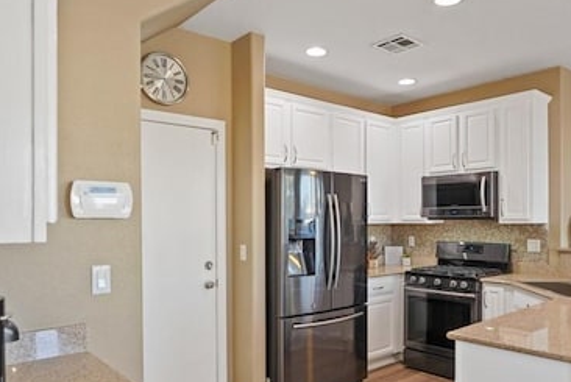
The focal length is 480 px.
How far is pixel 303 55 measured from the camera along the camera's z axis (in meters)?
3.88

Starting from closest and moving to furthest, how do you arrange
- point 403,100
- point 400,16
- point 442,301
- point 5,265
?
point 5,265, point 400,16, point 442,301, point 403,100

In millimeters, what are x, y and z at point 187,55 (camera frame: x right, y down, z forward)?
(-656, -925, 3430)

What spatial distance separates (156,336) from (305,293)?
1.05 meters

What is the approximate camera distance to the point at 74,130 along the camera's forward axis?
1.96 metres

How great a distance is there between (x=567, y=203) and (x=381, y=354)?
2.13 meters

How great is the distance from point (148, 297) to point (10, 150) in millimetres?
2369

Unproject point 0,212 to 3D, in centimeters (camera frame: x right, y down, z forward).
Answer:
(-56, 5, 101)

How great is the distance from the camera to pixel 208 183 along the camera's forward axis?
3.51 metres

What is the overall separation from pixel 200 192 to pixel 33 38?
2.44 metres

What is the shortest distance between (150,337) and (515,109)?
3.40 m

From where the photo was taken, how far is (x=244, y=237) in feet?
11.3

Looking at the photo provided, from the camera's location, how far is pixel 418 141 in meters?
4.80

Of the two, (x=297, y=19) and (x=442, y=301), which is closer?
(x=297, y=19)

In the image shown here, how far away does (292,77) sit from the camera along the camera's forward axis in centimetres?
448

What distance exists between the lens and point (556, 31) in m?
3.28

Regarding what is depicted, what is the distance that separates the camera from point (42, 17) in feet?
3.55

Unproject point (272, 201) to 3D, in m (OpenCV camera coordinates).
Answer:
(-0.09, 0.08, 3.50)

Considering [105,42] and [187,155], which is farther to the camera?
[187,155]

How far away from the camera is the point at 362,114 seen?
15.3ft

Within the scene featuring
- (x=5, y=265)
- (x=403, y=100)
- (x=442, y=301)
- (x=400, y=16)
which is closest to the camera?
(x=5, y=265)

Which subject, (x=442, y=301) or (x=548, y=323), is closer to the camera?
(x=548, y=323)

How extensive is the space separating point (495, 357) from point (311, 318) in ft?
5.98
